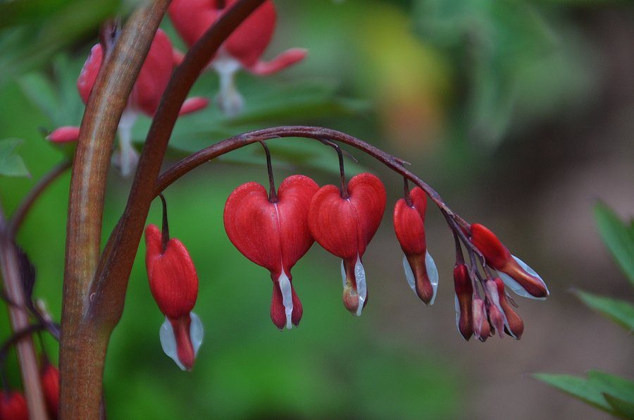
Let me know the length of the bleeding heart flower at x=137, y=96. Report lengths in millimetres.
38mm.
What's the minimum gripper opening that fits around the red heart-shaped flower at x=273, y=235 in millimetres?
19mm.
Calculate the distance from the small red bud at x=416, y=244 to the bleeding heart flower at x=137, y=96. Report lengths in millimetres.
84mm.
How long is the small red bud at x=416, y=244 at its longest point in millimetres?
26mm.
Give an estimate of the overall length of the red heart-shaped flower at x=273, y=235. Report lengths in millimetres.
34mm.
